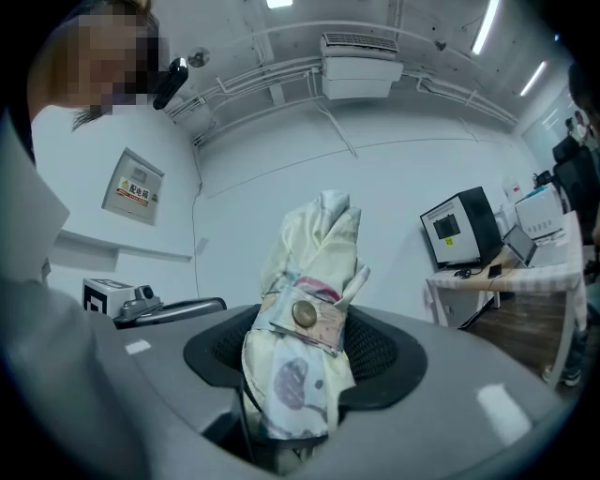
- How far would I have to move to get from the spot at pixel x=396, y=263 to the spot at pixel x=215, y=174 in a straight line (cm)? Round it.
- 206 cm
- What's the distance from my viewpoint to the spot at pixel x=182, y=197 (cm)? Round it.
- 116 cm
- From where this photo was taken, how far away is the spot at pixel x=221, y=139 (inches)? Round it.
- 60 in
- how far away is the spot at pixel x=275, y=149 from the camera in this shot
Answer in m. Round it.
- 1.39 m
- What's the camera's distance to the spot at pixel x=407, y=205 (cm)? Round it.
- 107 cm
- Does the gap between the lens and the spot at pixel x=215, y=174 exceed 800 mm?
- yes
